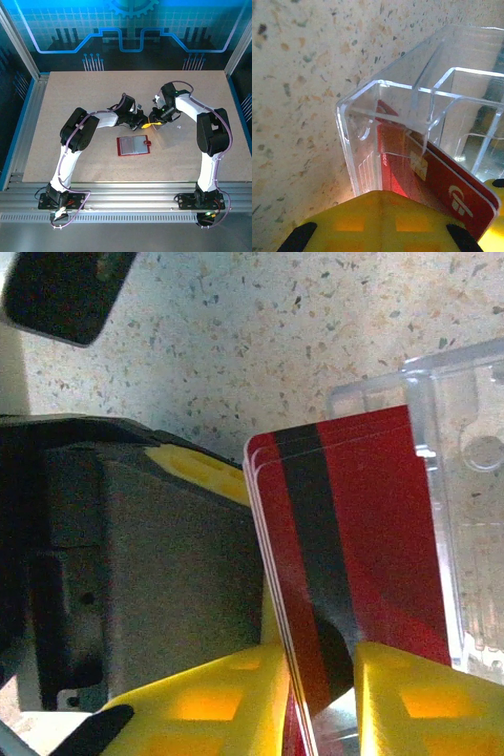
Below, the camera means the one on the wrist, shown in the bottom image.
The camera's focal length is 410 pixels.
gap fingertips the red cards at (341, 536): 1.2in
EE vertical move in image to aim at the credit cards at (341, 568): up
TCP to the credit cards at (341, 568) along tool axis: 0.2in
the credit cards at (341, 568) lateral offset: 0.2in to the right
